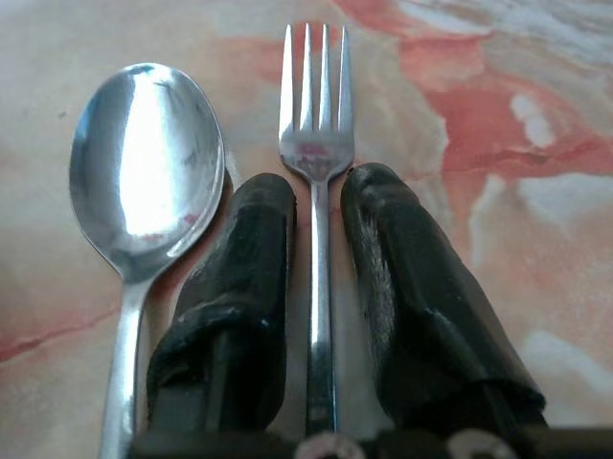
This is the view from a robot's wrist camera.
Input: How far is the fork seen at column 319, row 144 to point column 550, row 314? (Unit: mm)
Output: Approx. 78 mm.
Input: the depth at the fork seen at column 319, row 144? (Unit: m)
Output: Approx. 0.12 m.
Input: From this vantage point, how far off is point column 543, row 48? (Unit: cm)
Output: Approx. 16 cm.
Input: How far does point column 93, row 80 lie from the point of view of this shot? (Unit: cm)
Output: Approx. 14 cm.
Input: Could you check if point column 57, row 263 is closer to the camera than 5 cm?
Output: No.
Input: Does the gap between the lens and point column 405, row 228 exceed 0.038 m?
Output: Yes.
